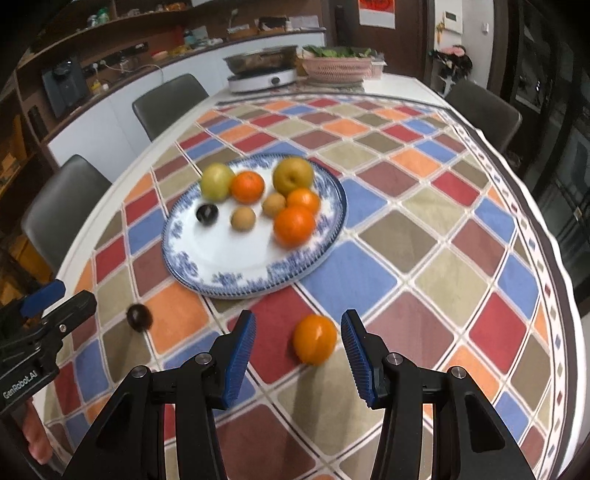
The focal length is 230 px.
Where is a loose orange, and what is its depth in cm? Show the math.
Pixel: (315, 344)
Edges: (293, 332), (335, 347)
Size in the image = √((335 − 293)² + (347 − 332)²) = 45 px
Actual size ≈ 3.1 cm
Distance = focal length × actual size / size in the image = 230 × 3.1 / 45 = 15.8 cm
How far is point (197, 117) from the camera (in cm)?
53.2
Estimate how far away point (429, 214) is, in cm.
23.5
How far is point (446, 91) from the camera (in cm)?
123.4
